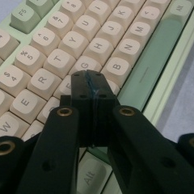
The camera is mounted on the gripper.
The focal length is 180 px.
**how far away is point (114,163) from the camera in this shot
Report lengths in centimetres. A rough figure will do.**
Depth: 8 centimetres.

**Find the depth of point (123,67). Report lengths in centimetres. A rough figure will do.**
12 centimetres from the camera.

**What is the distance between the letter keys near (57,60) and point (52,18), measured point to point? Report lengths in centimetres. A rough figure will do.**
The distance is about 4 centimetres.

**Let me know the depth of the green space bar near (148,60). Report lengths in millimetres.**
Depth: 125 millimetres.

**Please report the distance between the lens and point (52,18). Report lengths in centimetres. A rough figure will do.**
Somewhere near 13 centimetres.

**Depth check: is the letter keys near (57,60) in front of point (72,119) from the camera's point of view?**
no

